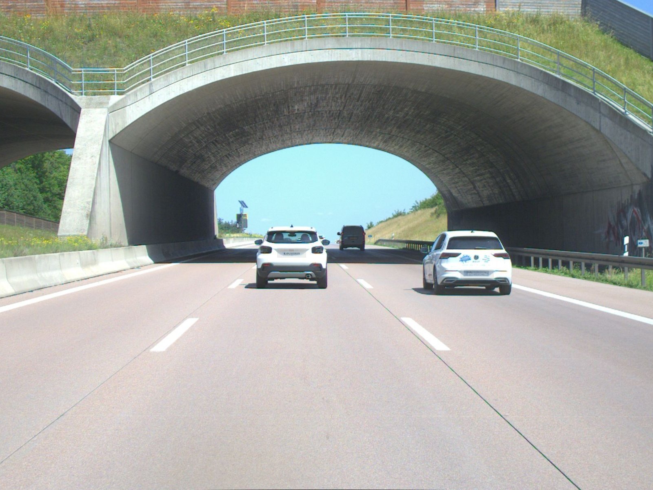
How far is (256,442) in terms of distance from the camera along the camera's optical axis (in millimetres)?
9990

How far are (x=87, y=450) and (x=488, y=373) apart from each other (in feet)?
20.4

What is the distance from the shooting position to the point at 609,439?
1022 centimetres

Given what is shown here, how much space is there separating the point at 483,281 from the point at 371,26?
3140cm

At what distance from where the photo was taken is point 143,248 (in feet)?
177

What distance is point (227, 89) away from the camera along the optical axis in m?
59.9

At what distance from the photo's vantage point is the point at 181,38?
2373 inches

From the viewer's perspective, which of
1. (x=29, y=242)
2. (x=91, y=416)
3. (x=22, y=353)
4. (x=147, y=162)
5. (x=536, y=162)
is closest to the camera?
(x=91, y=416)

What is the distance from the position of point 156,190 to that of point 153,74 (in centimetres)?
899

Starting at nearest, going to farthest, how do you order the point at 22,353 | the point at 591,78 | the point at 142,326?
the point at 22,353 < the point at 142,326 < the point at 591,78

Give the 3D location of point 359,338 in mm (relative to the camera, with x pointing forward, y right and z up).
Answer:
(19190, 452, -1276)

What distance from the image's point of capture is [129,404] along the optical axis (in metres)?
12.0

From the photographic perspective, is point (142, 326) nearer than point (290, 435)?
No

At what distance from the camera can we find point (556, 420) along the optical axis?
1125 cm

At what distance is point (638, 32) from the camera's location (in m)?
60.7

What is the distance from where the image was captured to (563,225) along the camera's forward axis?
7110 centimetres

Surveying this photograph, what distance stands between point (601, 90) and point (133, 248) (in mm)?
18949

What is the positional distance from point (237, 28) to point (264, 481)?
5345cm

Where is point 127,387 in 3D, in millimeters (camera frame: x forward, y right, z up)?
(13292, -1895, -1344)

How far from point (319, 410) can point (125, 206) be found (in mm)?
42901

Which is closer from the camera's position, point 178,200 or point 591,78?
point 591,78

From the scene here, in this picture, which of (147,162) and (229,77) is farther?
(147,162)

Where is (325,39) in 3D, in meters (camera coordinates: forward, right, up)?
(58.65, -0.03, 8.57)
